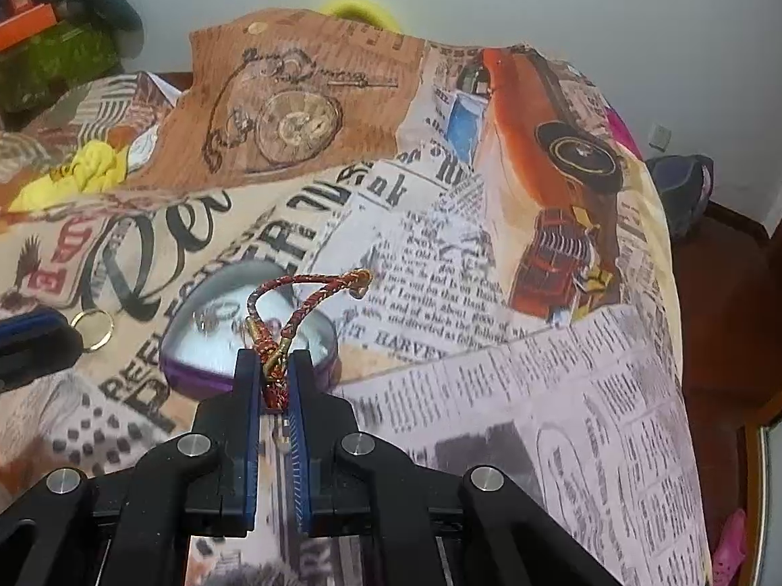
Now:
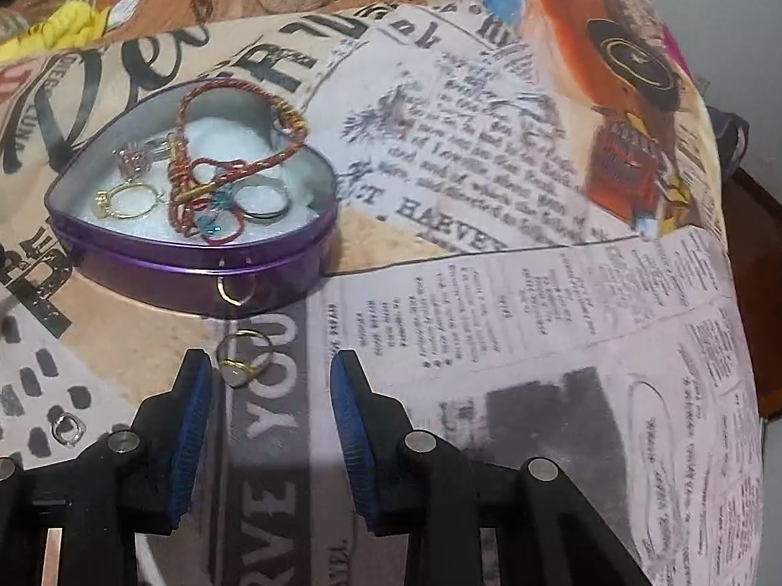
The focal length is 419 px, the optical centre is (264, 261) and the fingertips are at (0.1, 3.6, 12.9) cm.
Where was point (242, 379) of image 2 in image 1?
[289, 447]
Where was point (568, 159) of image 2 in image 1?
[497, 282]
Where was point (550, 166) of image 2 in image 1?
[483, 291]
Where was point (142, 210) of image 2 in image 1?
[218, 353]
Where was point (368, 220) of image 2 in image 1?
[356, 349]
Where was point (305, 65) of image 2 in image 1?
[308, 237]
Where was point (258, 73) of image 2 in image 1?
[275, 245]
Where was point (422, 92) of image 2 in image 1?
[390, 249]
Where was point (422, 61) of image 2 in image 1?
[390, 222]
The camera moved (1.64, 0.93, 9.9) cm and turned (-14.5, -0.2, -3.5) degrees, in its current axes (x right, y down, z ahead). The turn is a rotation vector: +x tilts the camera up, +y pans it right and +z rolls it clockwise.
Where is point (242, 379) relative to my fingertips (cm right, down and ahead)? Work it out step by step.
In image 1: (289, 447)
Lens distortion: too large to triangulate
Depth by eye ≈ 12.9 cm
Right of the camera = (x - centre x) × depth / focal length = (242 - 264) × 12.9 / 419 = -0.7 cm
Down from the camera = (y - centre y) × depth / focal length = (379 - 261) × 12.9 / 419 = 3.6 cm
Offset = (right, down, depth) - fingertips = (-0.7, 3.6, 12.9) - (0.1, 3.6, 12.9) = (-0.8, 0.0, 0.0) cm
Between the fingers? yes
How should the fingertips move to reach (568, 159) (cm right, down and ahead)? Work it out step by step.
In image 1: (497, 282)
Lens distortion: too large to triangulate
Depth by eye ≈ 16.6 cm
Right of the camera ≈ 15.4 cm
Down from the camera ≈ -5.2 cm
Offset = (right, down, depth) - fingertips = (15.4, -5.2, 16.6) - (0.1, 3.6, 12.9) = (15.3, -8.8, 3.7) cm
Between the fingers? no
